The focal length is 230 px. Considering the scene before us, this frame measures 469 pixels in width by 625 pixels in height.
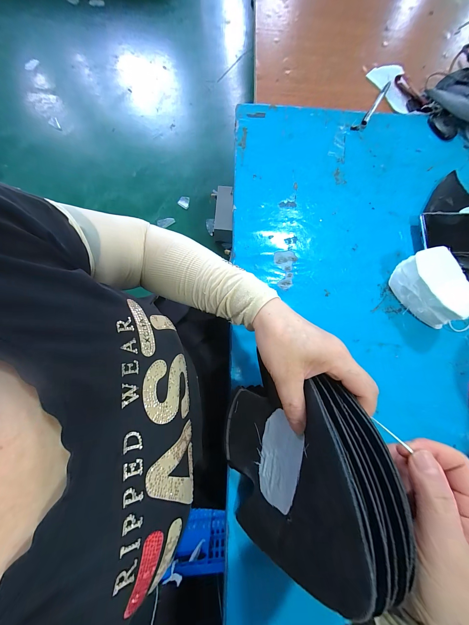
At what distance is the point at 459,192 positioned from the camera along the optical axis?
0.384 meters

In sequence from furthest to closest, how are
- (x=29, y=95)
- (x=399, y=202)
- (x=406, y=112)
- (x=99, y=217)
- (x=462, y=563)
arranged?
(x=29, y=95) > (x=406, y=112) > (x=399, y=202) > (x=99, y=217) > (x=462, y=563)

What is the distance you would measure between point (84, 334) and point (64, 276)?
0.153ft

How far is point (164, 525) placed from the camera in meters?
0.176

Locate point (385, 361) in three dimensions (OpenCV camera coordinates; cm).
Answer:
(21.8, 7.1, 33.6)

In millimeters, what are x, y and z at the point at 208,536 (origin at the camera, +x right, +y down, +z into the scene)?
(-84, 711, 738)

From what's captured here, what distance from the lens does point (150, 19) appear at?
1361 millimetres

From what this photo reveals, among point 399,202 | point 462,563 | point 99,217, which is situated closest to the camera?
point 462,563

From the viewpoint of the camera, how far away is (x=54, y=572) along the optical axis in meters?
0.122

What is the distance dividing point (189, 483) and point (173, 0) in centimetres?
245.6

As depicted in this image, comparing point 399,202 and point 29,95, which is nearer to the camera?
point 399,202

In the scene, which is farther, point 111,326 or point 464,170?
point 464,170

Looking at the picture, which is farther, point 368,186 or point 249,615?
point 368,186

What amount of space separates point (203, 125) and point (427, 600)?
5.613 feet

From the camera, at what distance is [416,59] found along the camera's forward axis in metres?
0.598

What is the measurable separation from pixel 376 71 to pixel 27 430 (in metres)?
0.748

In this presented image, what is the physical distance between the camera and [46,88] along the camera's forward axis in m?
1.253

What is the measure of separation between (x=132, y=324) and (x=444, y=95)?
0.656 meters

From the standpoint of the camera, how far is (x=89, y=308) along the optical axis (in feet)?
0.577

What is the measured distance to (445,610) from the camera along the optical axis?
0.458 ft

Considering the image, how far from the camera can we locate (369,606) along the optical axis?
0.445 ft

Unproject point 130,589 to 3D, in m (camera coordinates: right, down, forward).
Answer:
(-0.068, 0.182, 0.152)

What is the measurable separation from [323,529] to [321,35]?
0.792m
